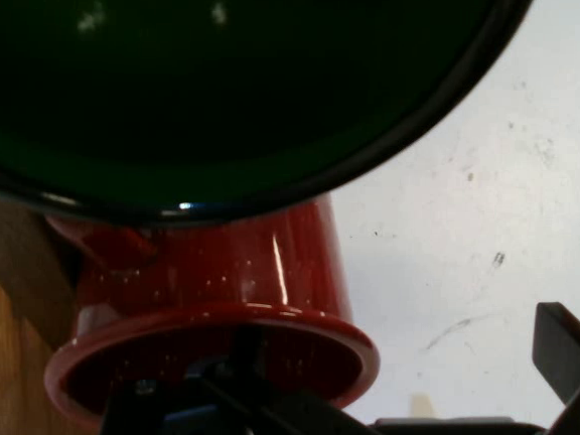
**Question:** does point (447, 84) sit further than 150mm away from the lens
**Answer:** No.

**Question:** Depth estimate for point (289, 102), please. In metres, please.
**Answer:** Approximately 0.098m.

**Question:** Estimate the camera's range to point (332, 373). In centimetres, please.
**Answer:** Looks like 21.4cm.

